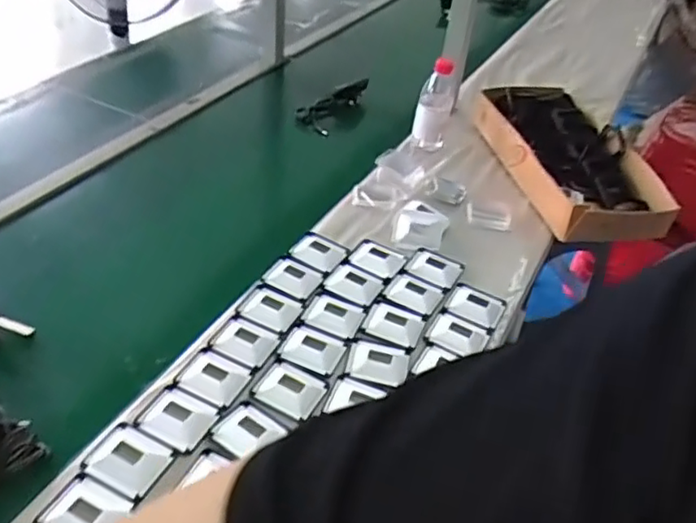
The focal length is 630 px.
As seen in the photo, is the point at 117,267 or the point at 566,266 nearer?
the point at 117,267

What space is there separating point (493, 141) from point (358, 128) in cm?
31.4

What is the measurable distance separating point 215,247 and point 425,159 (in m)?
0.502

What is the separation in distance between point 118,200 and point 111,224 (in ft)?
0.177

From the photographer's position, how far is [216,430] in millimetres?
717

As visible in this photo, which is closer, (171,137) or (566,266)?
(171,137)

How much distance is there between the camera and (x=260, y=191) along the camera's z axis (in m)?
1.380

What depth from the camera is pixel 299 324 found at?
87.1cm

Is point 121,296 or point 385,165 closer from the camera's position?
point 385,165

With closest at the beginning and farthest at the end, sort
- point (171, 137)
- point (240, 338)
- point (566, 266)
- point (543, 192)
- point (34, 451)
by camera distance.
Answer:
point (34, 451) < point (240, 338) < point (543, 192) < point (171, 137) < point (566, 266)

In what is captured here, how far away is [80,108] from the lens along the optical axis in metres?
1.324

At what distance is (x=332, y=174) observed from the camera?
1.368 meters

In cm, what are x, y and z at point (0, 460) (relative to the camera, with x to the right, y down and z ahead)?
(-37.0, 21.2, 67.1)

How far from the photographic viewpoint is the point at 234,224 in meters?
1.398

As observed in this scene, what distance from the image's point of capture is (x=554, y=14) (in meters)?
2.195

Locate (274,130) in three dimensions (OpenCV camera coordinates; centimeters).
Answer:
(-15.4, -27.4, 132.1)

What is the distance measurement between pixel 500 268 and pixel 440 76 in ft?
1.267

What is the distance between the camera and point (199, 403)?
0.742m

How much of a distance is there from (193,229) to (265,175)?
198mm

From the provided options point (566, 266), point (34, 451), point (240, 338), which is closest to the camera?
point (34, 451)

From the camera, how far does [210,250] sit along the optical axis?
1.405 metres

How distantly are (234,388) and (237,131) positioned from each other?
2.256ft

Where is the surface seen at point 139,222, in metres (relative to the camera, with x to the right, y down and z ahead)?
(-0.444, -0.083, 1.342)
